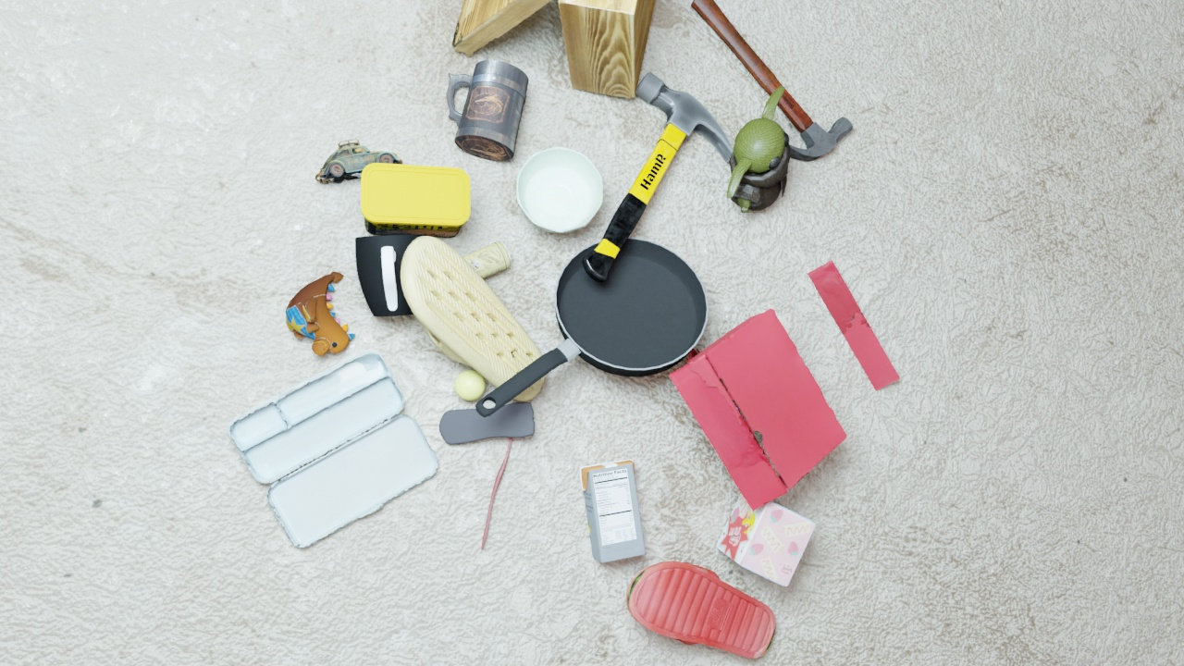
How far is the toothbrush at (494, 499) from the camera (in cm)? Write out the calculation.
Edge pixels: (510, 438), (481, 548)
Actual span parallel to the image plane: about 15.0 cm
Apparent span = sqrt((510 - 481)^2 + (548 - 438)^2) = 114 px
Focal length: about 850 px
Distance from the camera = focal length * actual span / apparent span = 850 * 15.0 / 114 = 111.8 cm
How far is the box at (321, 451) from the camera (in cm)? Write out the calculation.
Edge pixels: (254, 478), (403, 398)
Actual span parallel to the image plane: about 21.2 cm
Apparent span = sqrt((403 - 254)^2 + (478 - 398)^2) = 169 px
Distance from the camera = focal length * actual span / apparent span = 850 * 21.2 / 169 = 106.6 cm
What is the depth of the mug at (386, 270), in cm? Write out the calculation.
Edge pixels: (385, 234), (385, 316)
Actual span parallel to the image plane: about 10.2 cm
Apparent span = 316 - 234 = 82 px
Distance from the camera = focal length * actual span / apparent span = 850 * 10.2 / 82 = 105.7 cm
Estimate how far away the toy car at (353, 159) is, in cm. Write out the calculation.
Edge pixels: (315, 177), (400, 159)
Actual span parallel to the image plane: about 11.2 cm
Apparent span = sqrt((400 - 315)^2 + (177 - 159)^2) = 87 px
Distance from the camera = focal length * actual span / apparent span = 850 * 11.2 / 87 = 109.4 cm
